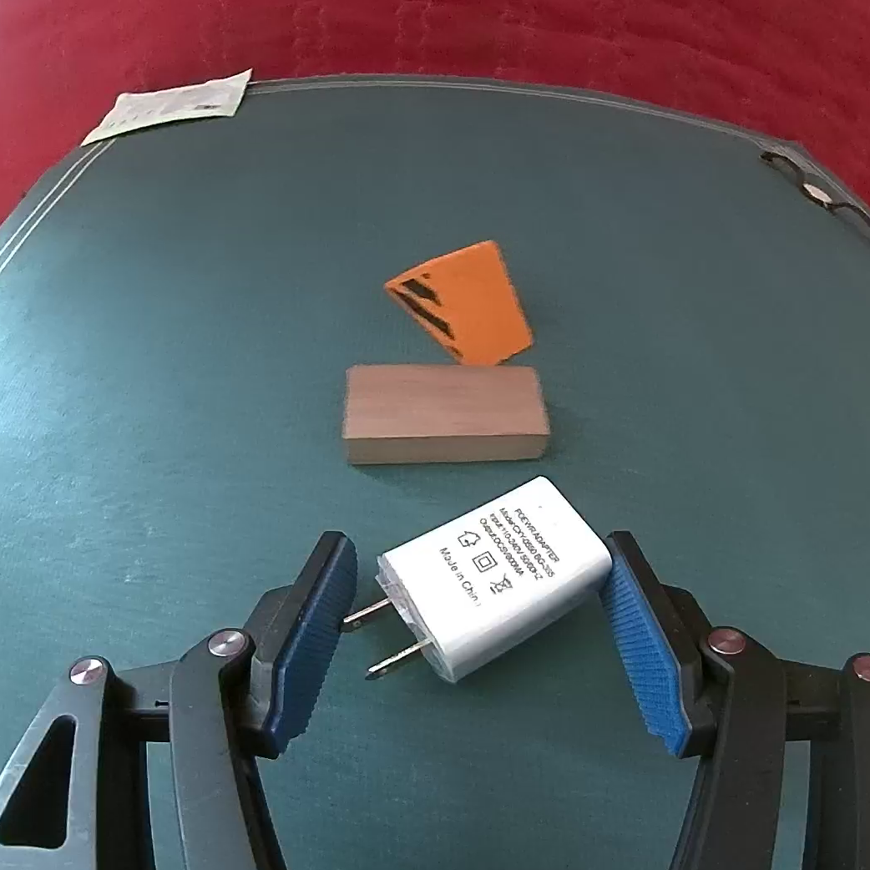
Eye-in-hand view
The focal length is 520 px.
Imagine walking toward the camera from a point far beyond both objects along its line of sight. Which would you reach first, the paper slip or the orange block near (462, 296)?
the paper slip
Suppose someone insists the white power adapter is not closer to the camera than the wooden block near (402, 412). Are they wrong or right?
wrong
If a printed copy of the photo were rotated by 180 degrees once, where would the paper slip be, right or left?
right
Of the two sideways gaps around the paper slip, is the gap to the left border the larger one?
no
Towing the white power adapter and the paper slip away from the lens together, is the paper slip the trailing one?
no
